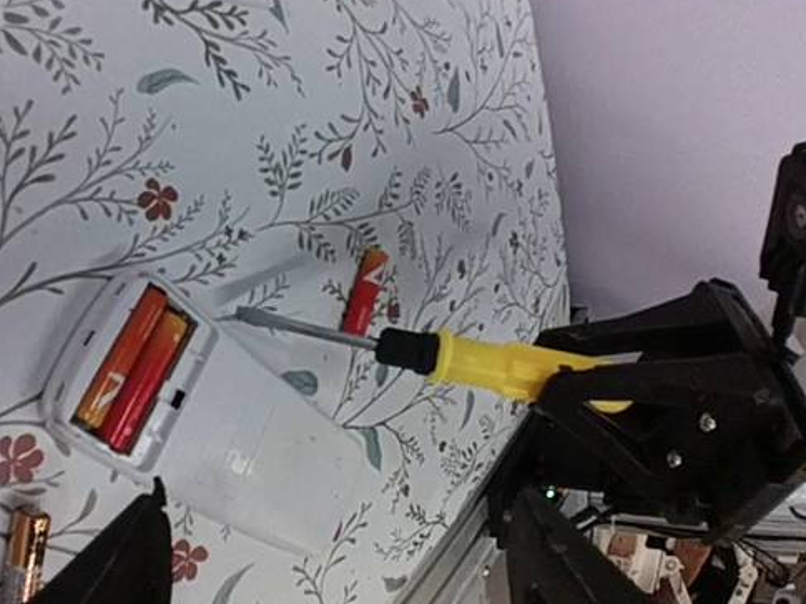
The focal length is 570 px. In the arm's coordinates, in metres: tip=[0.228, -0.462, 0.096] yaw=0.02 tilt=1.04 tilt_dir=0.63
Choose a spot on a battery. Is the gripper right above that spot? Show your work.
Battery: pixel (128, 415)
Where the gripper would land: (113, 443)
Offset right in the picture ≈ 0.005 m
Offset up in the picture ≈ 0.008 m
Picture right, in the arm's axes = (cos(yaw), sin(yaw)) = (cos(0.02), sin(0.02)) = (1.000, 0.020)
Picture up, in the arm's axes = (-sin(yaw), cos(yaw)) = (-0.020, 1.000)
Move = offset right × picture right + offset up × picture up = 0.005 × (1.000, 0.020) + 0.008 × (-0.020, 1.000) = (0.005, 0.008) m
Goal = tip + move = (0.228, -0.462) + (0.005, 0.008) = (0.233, -0.454) m
Distance to move = √(0.005² + 0.008²) = 0.009 m
Lined up (within 0.02 m)? 0.009 < 0.02, so yes
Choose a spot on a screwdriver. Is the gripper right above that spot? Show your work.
Screwdriver: pixel (516, 370)
Where the gripper would land: (113, 443)
Offset right in the picture ≈ 0.102 m
Offset up in the picture ≈ 0.014 m
Picture right, in the arm's axes = (cos(yaw), sin(yaw)) = (cos(0.02), sin(0.02)) = (1.000, 0.020)
Picture up, in the arm's axes = (-sin(yaw), cos(yaw)) = (-0.020, 1.000)
Move = offset right × picture right + offset up × picture up = 0.102 × (1.000, 0.020) + 0.014 × (-0.020, 1.000) = (0.102, 0.016) m
Goal = tip + move = (0.228, -0.462) + (0.102, 0.016) = (0.330, -0.446) m
Distance to move = √(0.102² + 0.016²) = 0.103 m
Lined up (within 0.02 m)? 0.103 ≥ 0.02, so no
